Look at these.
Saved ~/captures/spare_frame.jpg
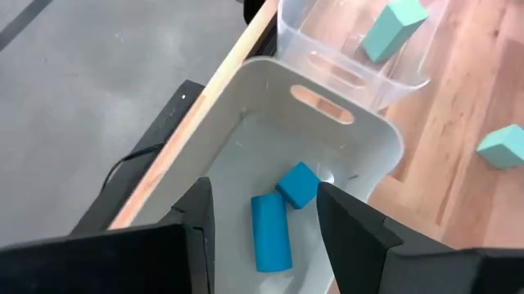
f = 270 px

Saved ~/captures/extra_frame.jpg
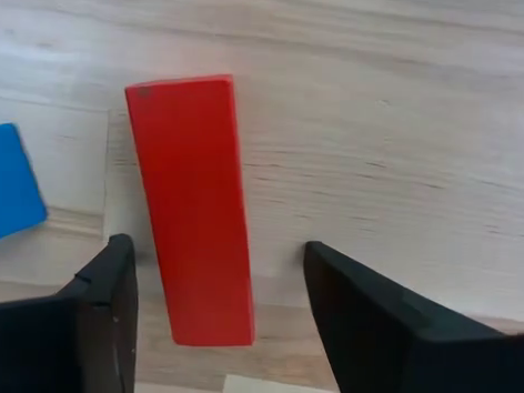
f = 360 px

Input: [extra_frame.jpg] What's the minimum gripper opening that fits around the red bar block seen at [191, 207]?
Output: 0.9 inches
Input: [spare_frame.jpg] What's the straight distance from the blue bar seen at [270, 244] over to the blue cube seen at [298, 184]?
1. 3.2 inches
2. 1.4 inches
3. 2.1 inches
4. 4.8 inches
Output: 3
